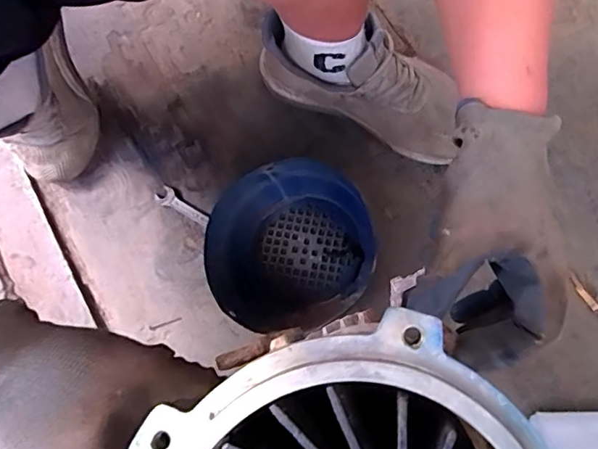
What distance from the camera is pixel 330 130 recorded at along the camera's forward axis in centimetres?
66.8

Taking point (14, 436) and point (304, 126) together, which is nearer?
point (14, 436)

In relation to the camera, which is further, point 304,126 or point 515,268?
point 304,126

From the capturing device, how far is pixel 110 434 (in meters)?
0.27

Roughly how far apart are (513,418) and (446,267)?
0.12 metres

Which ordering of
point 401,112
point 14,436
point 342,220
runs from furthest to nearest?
point 342,220 → point 401,112 → point 14,436

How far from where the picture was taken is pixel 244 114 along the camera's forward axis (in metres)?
0.69

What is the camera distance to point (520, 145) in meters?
0.28

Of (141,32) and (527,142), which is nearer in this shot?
(527,142)

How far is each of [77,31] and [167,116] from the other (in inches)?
7.77

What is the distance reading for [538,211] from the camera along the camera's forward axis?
27.1 centimetres

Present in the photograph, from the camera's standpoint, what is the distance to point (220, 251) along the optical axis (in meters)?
0.59

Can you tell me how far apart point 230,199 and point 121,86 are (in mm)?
276

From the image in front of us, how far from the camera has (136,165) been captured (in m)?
0.71

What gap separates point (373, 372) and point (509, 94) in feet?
0.65

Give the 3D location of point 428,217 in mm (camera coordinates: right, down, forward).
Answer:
(168, -9, 609)

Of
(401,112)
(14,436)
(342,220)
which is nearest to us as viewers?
(14,436)

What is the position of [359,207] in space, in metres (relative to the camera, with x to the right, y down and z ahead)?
(0.077, -0.022, 0.595)

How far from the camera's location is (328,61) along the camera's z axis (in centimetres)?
51.9

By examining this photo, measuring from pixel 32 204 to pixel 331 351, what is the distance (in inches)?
25.67

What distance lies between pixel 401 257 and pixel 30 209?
1.645 ft

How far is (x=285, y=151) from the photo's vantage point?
2.176 feet

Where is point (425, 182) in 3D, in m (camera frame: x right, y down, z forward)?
(0.169, -0.056, 0.622)
